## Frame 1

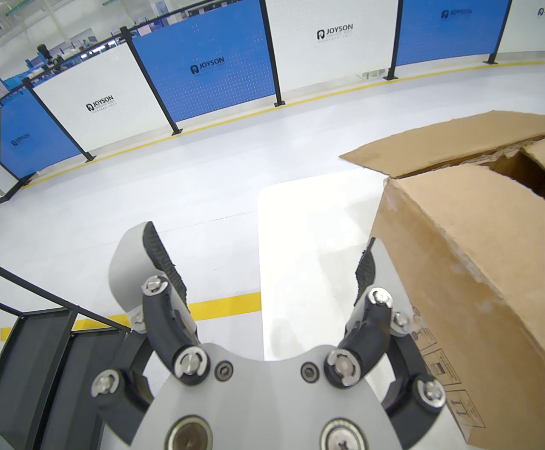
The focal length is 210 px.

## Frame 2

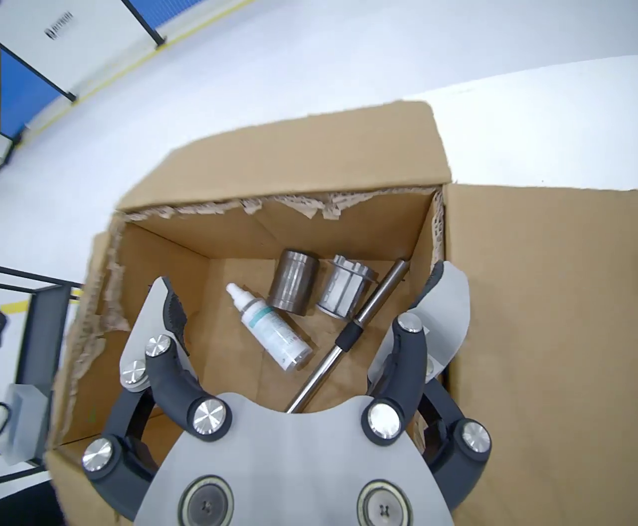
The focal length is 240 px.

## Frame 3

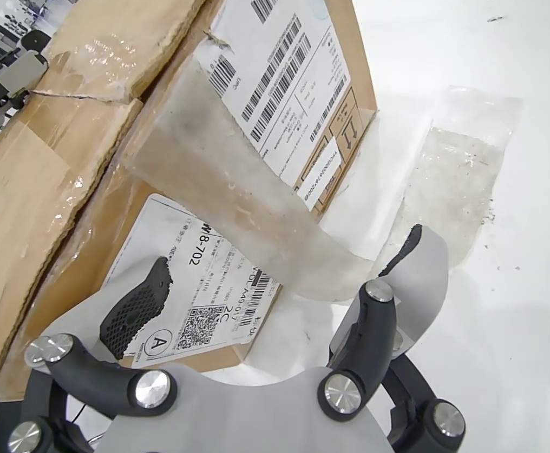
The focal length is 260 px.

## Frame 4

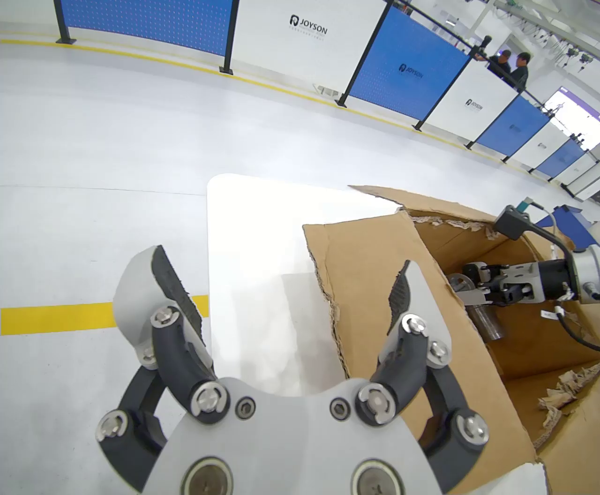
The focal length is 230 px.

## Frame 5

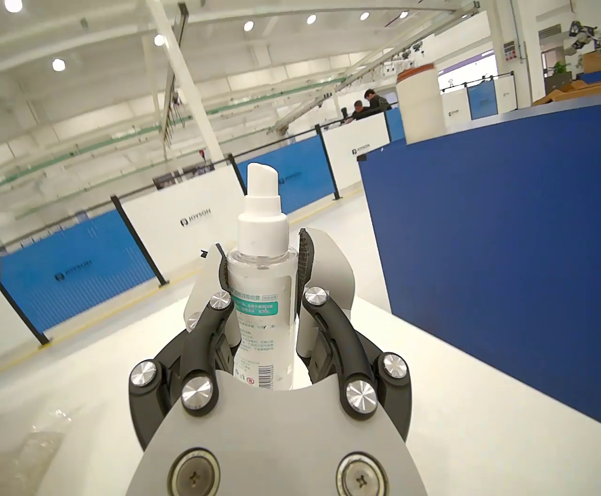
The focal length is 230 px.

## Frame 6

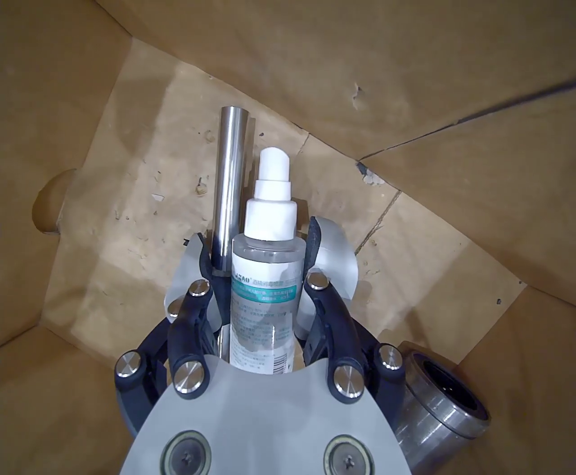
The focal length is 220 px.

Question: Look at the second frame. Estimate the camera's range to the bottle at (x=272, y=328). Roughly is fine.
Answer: 1 foot

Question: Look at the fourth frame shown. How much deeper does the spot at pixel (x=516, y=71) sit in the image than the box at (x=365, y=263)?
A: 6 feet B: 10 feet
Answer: B

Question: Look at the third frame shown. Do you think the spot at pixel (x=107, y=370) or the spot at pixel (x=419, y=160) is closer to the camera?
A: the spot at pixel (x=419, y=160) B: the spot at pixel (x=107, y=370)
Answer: B

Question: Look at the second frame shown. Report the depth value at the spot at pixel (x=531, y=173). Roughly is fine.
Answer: 1 foot

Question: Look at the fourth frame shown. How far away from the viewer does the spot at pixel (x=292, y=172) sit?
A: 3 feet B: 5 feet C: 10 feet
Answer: B

